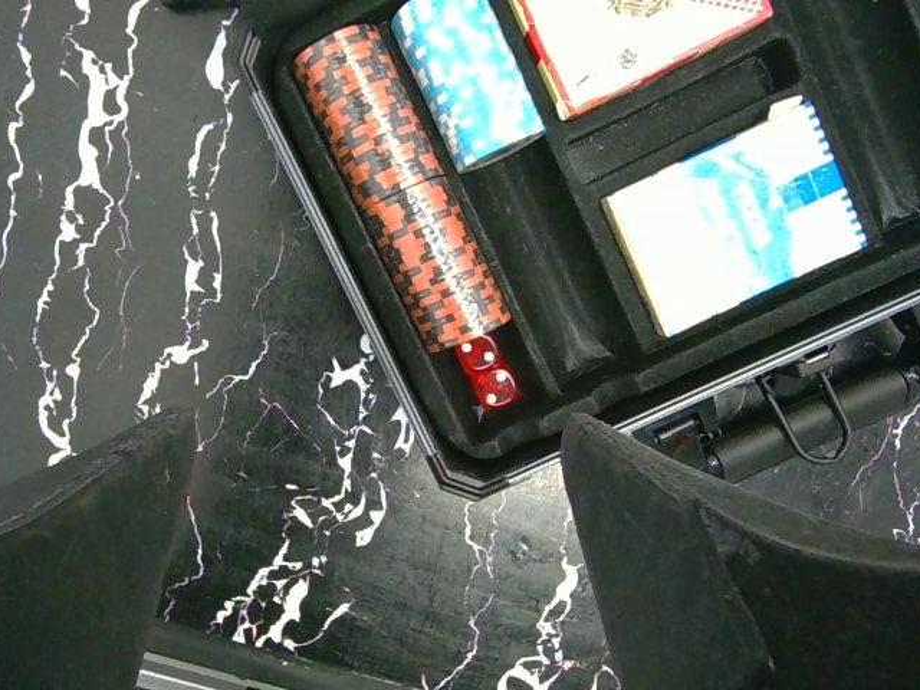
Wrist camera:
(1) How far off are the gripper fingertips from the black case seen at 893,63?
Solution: approx. 11 in
